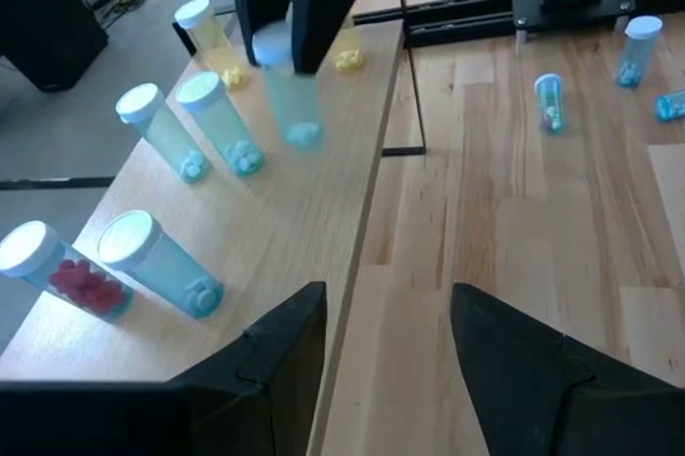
If both were the same real size, which would look smaller in the photo: the white cap at (24, 248) or the yellow bottle at (220, 57)? the yellow bottle
Imagine a barrier running down the left edge of the frame. Which would be nearer to it sideways, the yellow bottle at (220, 57) or the white cap at (24, 248)? the white cap
A point further along the ray from the yellow bottle at (220, 57) past the white cap at (24, 248) lies on which side of the white cap at (24, 248), right or left? left
If someone denied that the white cap at (24, 248) is nearer the camera than the yellow bottle at (220, 57), would they be wrong or right? wrong
